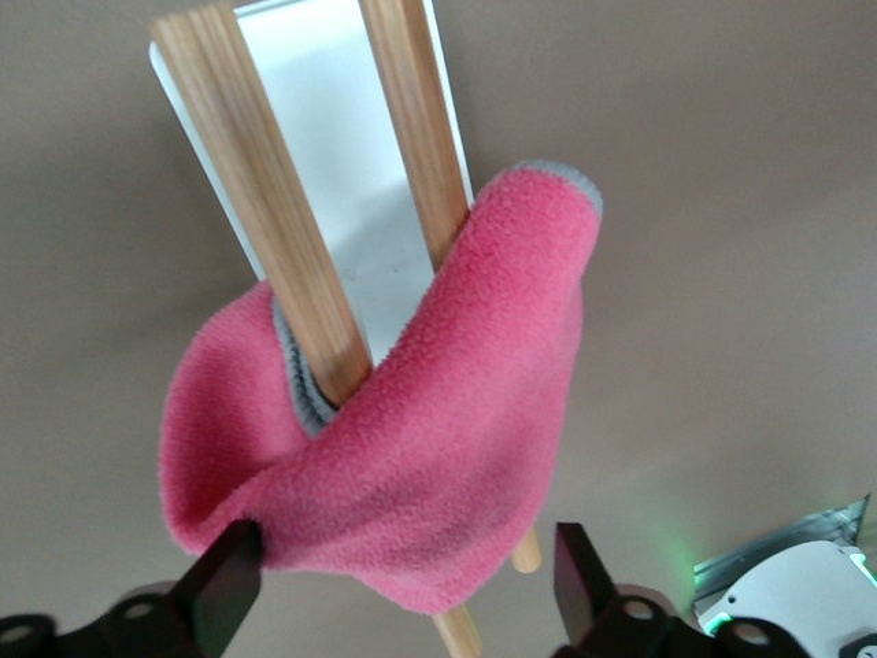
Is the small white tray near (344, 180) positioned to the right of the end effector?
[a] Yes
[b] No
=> b
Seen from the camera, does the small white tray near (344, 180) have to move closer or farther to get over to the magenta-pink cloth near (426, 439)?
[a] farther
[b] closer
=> b
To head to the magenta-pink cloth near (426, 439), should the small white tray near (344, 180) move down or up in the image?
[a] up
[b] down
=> b
